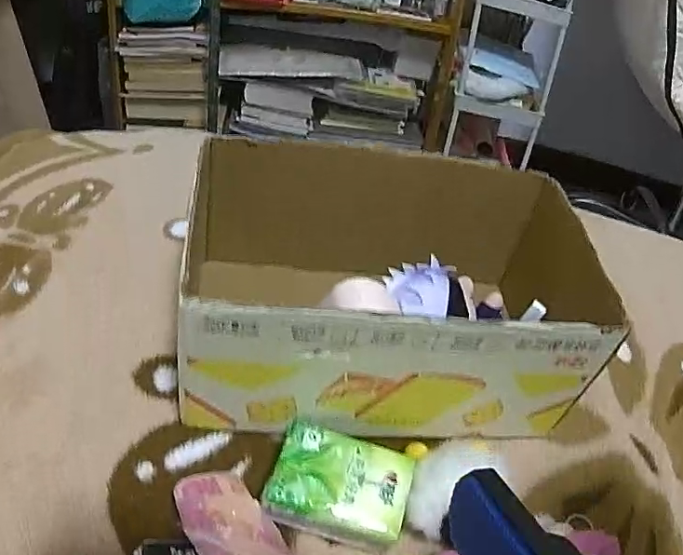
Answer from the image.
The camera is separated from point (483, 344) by eleven inches.
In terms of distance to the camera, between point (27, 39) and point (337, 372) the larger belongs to point (27, 39).
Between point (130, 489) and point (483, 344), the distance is eight inches.
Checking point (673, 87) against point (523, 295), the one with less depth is point (523, 295).
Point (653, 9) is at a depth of thirty-one inches.
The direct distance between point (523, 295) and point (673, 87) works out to twenty-six inches.
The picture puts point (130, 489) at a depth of eleven inches.
